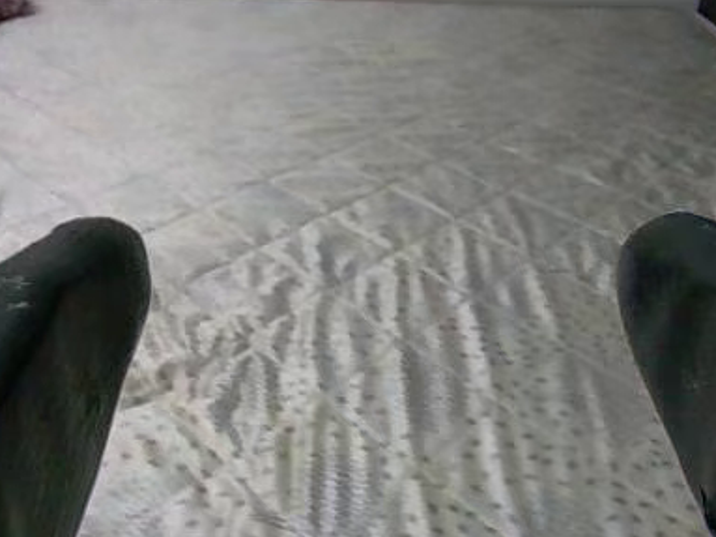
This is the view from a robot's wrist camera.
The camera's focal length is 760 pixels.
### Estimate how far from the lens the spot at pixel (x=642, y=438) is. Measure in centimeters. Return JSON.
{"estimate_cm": 58.4}

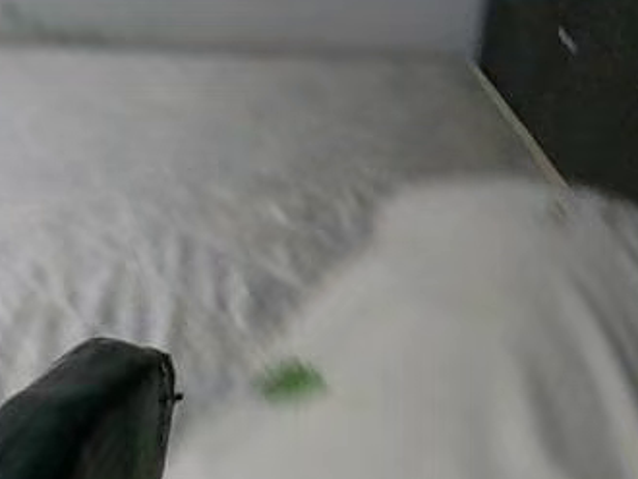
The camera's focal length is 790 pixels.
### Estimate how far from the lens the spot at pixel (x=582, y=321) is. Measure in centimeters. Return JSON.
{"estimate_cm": 48.8}

